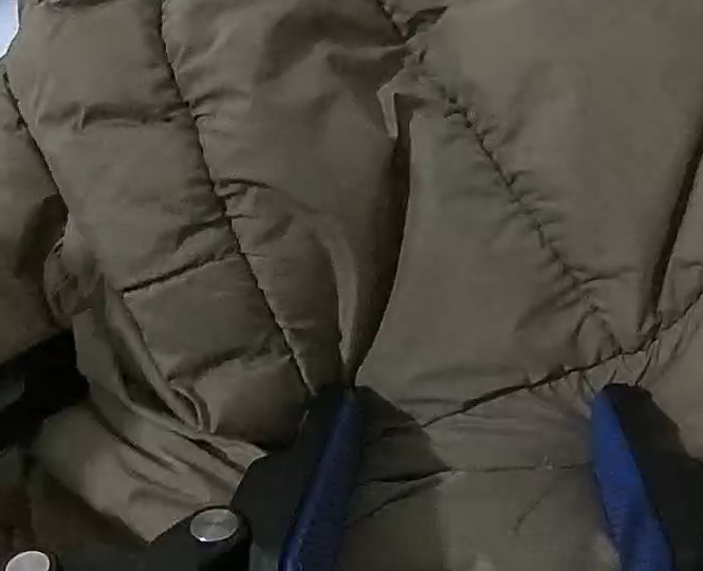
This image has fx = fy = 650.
How far away does the jacket at (462, 96) sit from the point where this was shot? No need to be exact. Tell me briefly. About 11 cm from the camera.
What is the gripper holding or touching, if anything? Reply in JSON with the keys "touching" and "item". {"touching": true, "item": "puffy quilted fabric"}
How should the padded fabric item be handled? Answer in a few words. Pinch a fold gently, without snagging seams.
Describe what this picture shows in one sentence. A gripper with two blue-padded black fingers is up against a puffy, brownish-olive quilted garment that fills most of the view.
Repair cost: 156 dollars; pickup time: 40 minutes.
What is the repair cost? The repair cost is 156 dollars.
